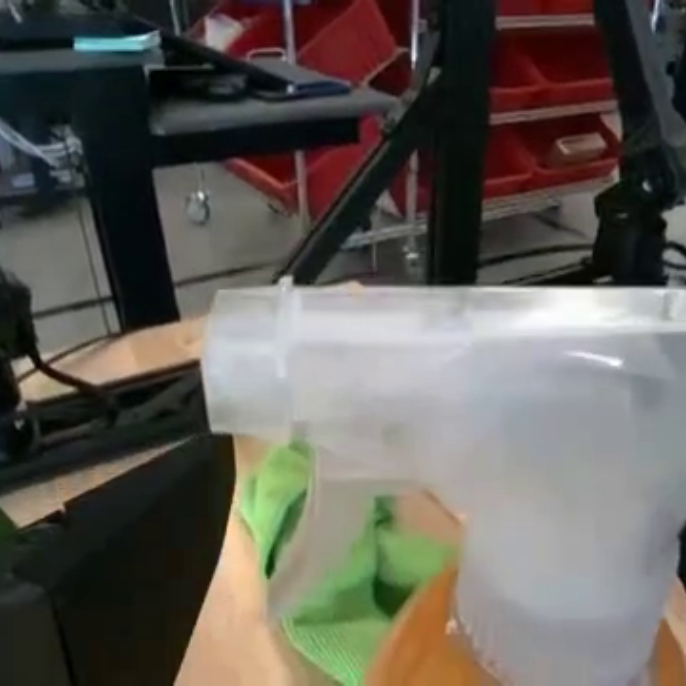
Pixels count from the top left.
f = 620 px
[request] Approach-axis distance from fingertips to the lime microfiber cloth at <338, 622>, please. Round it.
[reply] ~0.13 m
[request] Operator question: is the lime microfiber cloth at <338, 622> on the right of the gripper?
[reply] nope
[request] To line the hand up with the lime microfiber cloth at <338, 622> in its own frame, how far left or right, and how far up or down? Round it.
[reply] 0.03 m left, 0.16 m down
